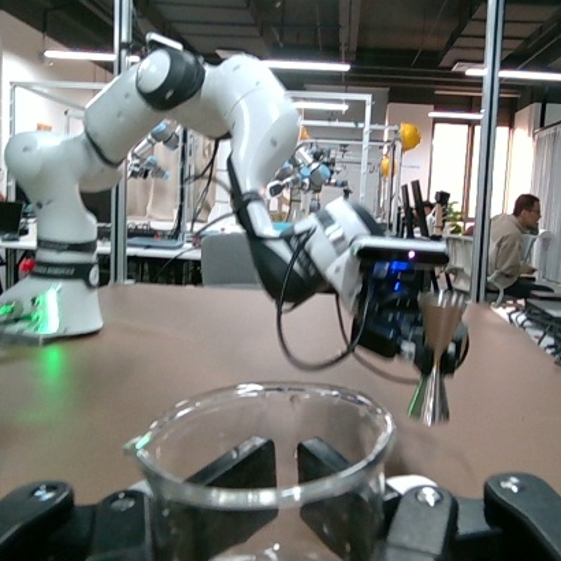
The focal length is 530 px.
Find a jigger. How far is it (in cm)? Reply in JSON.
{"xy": [441, 307], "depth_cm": 54.3}
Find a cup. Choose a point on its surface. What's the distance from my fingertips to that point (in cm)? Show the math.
Where the fingertips would meet: pixel (289, 446), depth ≈ 16.4 cm
Cup: pixel (264, 476), depth ≈ 13.7 cm
Forward = object depth - fingertip depth = 13.7 - 16.4 = -2.7 cm
Right of the fingertips ≈ -0.5 cm
Down from the fingertips ≈ -0.2 cm
Distance = sqrt(forward^2 + right^2 + down^2) = sqrt((-2.7)^2 + (-0.5)^2 + (-0.2)^2) = 2.8 cm
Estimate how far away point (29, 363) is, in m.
0.879
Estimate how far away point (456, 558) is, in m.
0.098
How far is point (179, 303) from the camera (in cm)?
147.2
